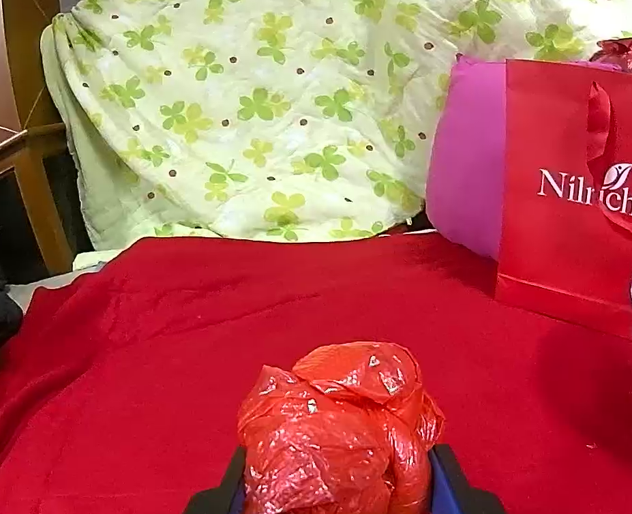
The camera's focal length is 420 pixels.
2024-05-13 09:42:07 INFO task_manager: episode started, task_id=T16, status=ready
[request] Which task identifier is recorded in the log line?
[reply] The identifier is T16.
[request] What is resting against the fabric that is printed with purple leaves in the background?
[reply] The leaves printed on the fabric are green and yellow-green rather than purple, and a bright pink, cushion-like object rests against it.
[request] What distance separates pixel [427, 153] from the crumpled red plastic bag at [337, 439]? Roughly is fine.
[reply] About 36 inches.
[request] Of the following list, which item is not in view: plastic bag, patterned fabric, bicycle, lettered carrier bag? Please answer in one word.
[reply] Bicycle
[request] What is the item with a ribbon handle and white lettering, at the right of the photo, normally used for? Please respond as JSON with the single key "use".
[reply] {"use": "carrying purchases or gifts"}
